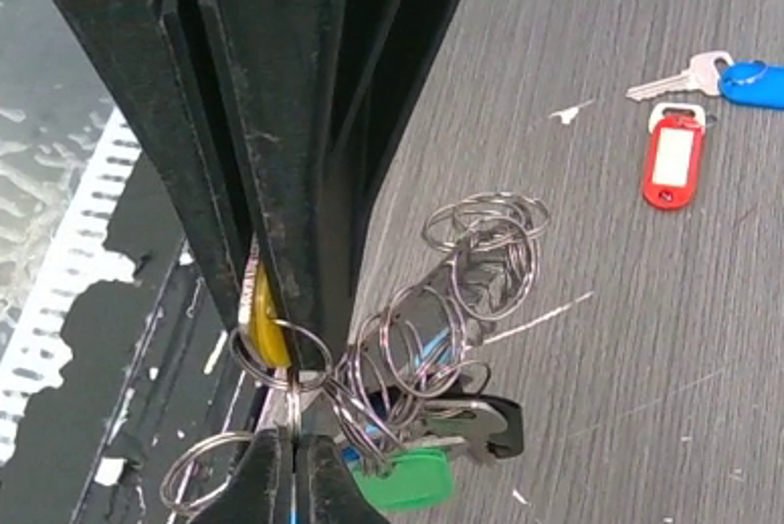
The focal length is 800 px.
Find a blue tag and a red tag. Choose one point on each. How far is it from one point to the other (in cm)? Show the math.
Blue tag: at (754, 83), depth: about 37.3 cm
Red tag: at (669, 185), depth: about 35.9 cm
Gap across the image: about 6.9 cm
Depth gap = 37.3 - 35.9 = 1.4 cm
Distance = sqrt(gap across the image^2 + depth gap^2) = sqrt(6.9^2 + 1.4^2) = 7.0 cm
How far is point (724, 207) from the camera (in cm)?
35.6
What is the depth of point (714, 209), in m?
0.356
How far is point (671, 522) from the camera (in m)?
0.311
